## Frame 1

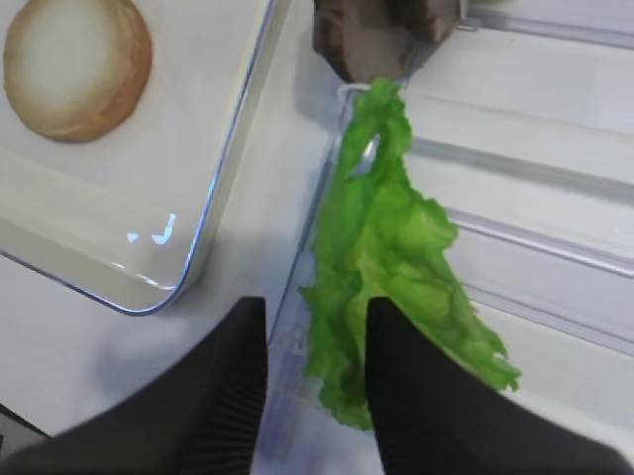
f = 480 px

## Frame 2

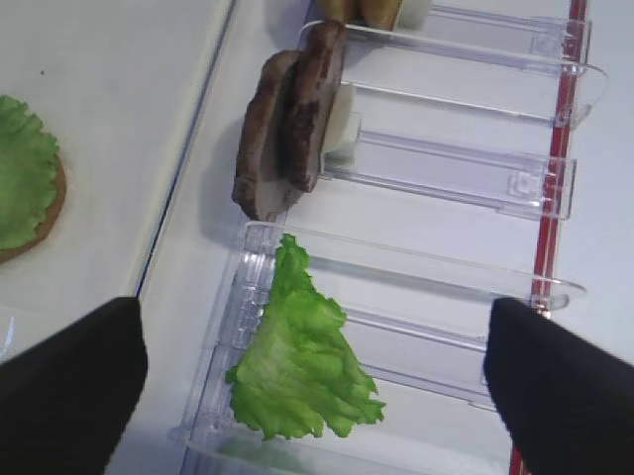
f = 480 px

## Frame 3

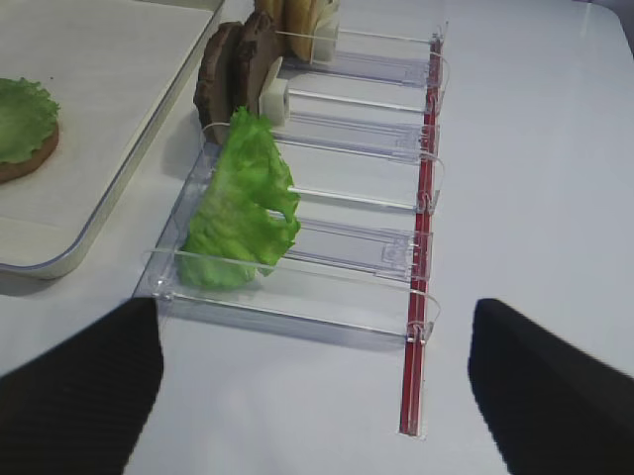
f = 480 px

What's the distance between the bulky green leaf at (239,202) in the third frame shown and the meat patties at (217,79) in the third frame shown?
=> ~9.9 cm
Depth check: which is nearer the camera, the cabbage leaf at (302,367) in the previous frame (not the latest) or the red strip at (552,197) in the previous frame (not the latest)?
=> It's the cabbage leaf.
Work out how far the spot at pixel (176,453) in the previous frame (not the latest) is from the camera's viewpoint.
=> The camera is 27.2 cm from the spot at pixel (176,453) in the previous frame (not the latest).
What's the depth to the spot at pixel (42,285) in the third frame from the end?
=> The depth is 28.7 cm.
